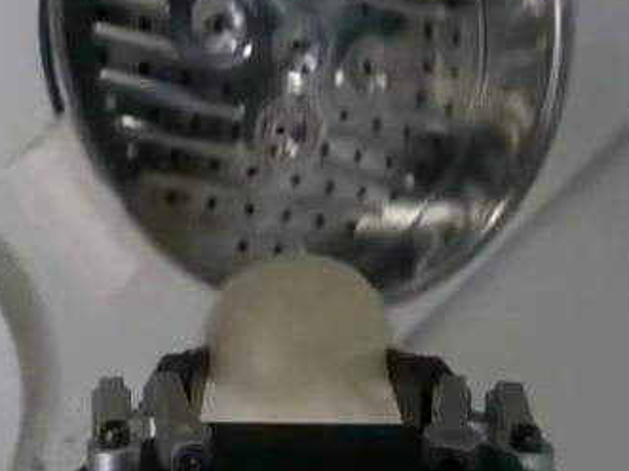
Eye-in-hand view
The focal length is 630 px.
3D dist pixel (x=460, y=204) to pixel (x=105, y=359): 30.7cm.
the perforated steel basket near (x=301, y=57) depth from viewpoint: 38.4cm.
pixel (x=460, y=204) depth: 40.7cm.
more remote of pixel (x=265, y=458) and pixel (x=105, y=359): Pixel (x=105, y=359).
